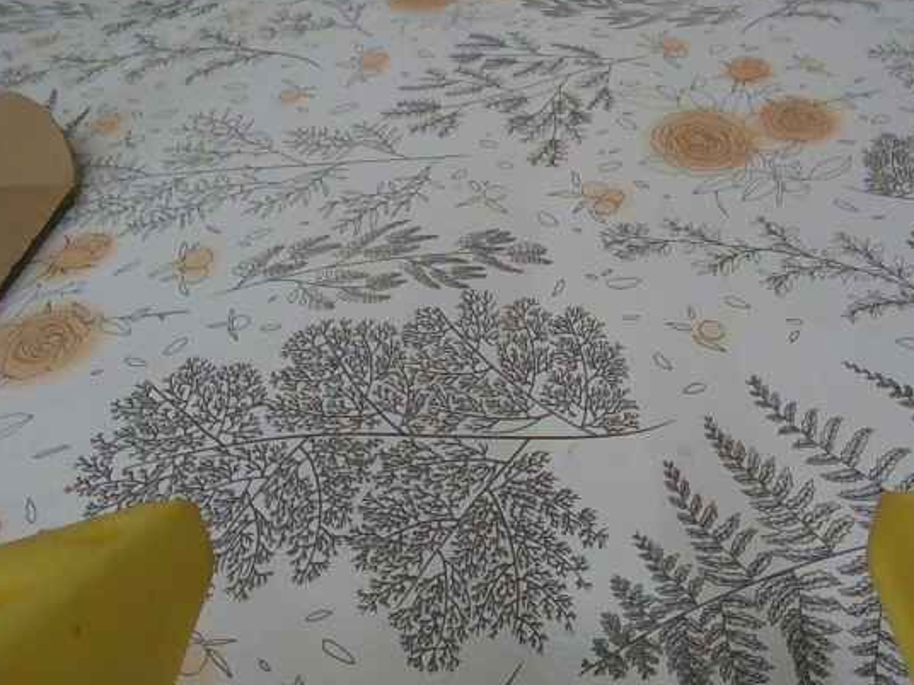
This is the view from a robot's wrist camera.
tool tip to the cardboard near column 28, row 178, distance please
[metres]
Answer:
0.267 metres
